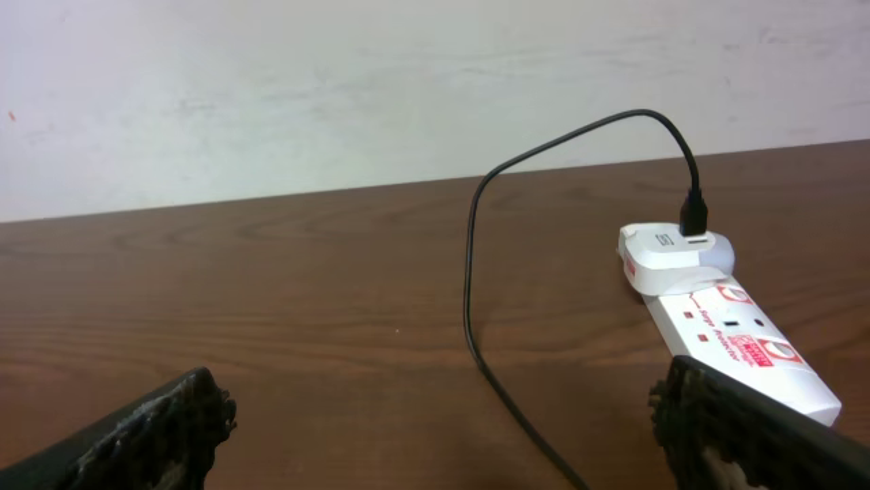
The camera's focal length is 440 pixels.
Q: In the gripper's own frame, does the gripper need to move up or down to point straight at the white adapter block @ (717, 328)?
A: Down
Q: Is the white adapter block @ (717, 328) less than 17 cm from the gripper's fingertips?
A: Nope
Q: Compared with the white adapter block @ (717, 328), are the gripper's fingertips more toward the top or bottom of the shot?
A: Bottom
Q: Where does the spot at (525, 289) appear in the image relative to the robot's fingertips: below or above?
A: Above
